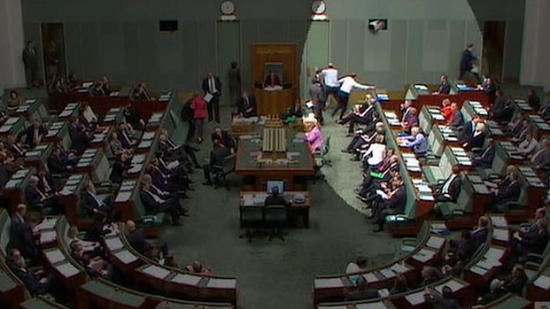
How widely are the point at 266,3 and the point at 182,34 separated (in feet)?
8.42

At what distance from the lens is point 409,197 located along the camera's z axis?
16.6m

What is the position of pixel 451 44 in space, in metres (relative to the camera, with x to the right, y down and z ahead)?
(5.06, -3.16, 25.29)

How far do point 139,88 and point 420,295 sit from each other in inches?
494

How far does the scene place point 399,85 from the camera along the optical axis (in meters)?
25.6

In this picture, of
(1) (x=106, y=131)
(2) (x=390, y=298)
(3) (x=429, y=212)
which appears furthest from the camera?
(1) (x=106, y=131)

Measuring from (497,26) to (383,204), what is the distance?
10948mm

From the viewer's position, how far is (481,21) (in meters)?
25.1

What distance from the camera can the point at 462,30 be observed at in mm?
25200

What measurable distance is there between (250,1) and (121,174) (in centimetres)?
869

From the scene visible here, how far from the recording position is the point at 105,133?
20.0 m

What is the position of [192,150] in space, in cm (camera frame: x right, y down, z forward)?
(-188, -10, 2032)

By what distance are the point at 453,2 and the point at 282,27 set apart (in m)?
4.92

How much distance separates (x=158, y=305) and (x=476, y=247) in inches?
204

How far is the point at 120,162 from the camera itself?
716 inches

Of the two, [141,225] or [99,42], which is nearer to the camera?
[141,225]

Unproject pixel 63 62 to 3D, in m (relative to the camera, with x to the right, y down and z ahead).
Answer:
(-6.06, -2.64, 25.63)

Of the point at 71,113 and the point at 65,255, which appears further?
the point at 71,113

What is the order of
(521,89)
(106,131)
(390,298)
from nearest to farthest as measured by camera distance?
(390,298) < (106,131) < (521,89)

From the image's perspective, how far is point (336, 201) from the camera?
709 inches

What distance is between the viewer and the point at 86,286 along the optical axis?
503 inches

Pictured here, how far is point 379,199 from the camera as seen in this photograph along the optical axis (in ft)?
55.4

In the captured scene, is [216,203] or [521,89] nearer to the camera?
[216,203]
